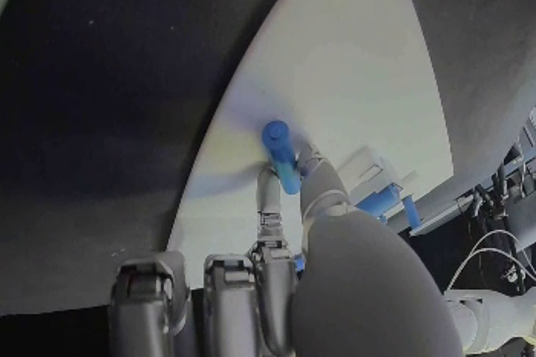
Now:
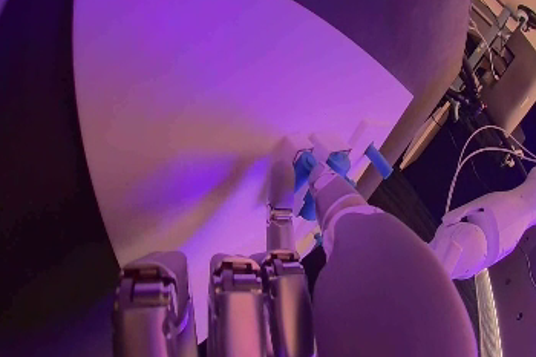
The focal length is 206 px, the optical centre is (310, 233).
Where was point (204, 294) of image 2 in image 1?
[228, 244]
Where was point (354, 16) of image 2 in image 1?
[451, 88]
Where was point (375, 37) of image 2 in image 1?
[454, 111]
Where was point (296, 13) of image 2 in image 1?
[424, 63]
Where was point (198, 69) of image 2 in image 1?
[358, 52]
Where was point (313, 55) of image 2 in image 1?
[416, 99]
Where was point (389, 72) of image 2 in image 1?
[449, 144]
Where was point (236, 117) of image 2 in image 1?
[353, 106]
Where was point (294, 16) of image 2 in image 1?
[423, 64]
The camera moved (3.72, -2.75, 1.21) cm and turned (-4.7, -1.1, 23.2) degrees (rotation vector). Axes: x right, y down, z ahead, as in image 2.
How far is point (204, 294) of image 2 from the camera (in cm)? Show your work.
Same point in image 1: (228, 244)
Lens distortion: too large to triangulate
Depth by eye ≈ 20.0 cm
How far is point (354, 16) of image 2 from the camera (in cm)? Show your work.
Same point in image 1: (451, 88)
Lens distortion: too large to triangulate
Depth by eye ≈ 9.8 cm
